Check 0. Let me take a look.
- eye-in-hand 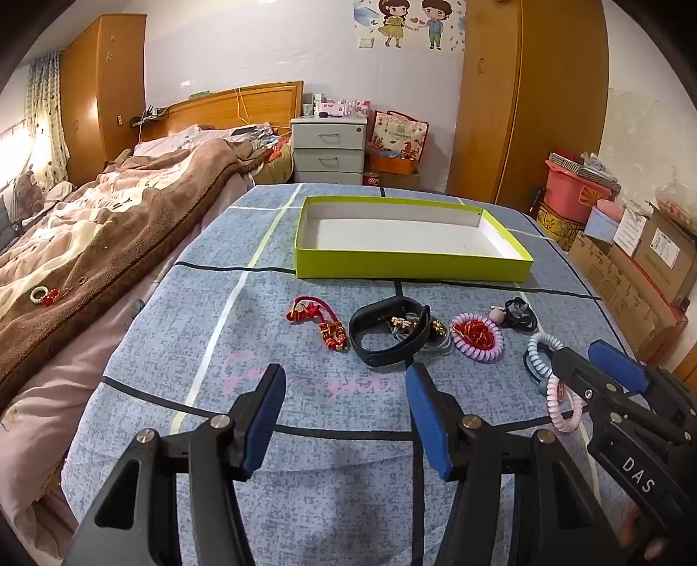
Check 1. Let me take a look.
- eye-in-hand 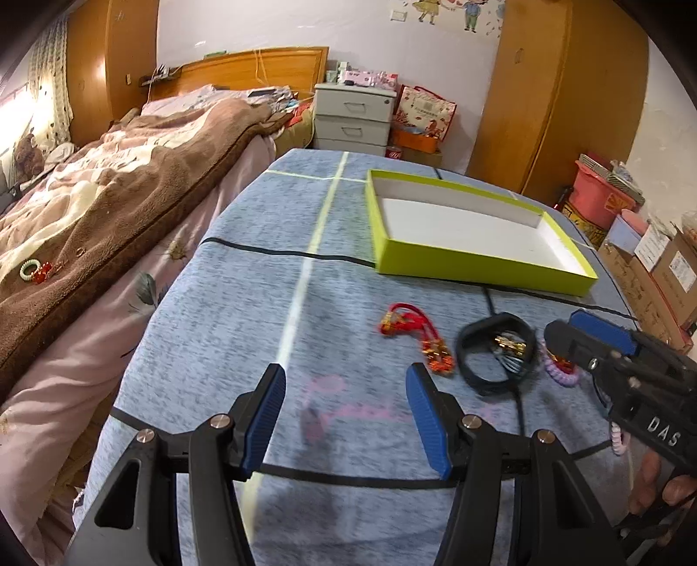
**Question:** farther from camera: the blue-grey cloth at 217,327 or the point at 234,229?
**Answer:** the point at 234,229

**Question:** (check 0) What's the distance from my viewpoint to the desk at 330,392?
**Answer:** 17.6 cm

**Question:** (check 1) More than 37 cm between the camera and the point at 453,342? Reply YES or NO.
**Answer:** NO

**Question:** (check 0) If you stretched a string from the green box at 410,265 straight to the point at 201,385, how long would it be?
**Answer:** 21.5 cm

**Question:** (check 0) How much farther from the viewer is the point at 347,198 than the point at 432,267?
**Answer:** 9.8 cm

